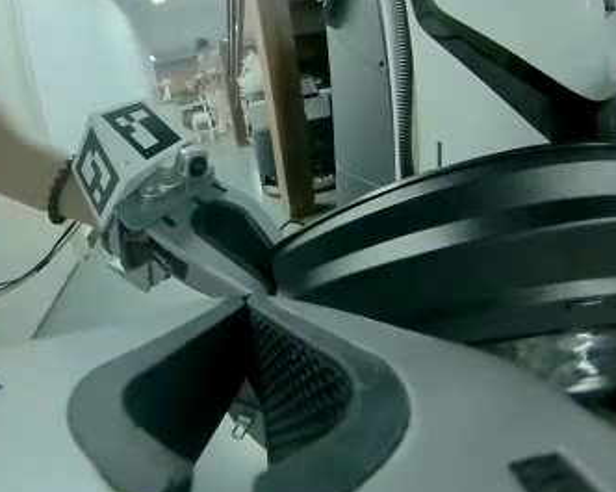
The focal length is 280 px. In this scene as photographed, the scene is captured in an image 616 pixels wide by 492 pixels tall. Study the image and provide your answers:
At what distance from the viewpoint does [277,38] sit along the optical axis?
1027 millimetres

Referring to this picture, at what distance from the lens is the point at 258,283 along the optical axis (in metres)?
0.19

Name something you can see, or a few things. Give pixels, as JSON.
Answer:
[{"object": "door", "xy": [524, 223]}]

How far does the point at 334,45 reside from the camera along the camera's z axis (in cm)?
63.5

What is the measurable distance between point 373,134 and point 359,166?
0.13 m

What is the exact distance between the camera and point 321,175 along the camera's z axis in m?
1.68

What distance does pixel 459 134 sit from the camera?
0.47 metres

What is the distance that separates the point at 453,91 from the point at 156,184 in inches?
19.85

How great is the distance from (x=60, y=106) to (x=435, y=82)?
1.83 metres

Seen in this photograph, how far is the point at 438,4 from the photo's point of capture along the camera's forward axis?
1.201 feet

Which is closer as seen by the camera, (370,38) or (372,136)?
(370,38)

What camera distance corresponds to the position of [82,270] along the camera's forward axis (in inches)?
56.43

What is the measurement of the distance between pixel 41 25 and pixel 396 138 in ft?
6.17

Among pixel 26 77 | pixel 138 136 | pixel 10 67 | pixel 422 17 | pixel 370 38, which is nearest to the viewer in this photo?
pixel 138 136

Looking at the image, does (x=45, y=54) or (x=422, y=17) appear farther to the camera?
(x=45, y=54)

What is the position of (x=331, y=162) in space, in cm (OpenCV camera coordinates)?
(14.9, -48.9, 165.8)

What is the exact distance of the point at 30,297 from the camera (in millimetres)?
1003

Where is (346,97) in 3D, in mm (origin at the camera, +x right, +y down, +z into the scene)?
(118, -395, 706)
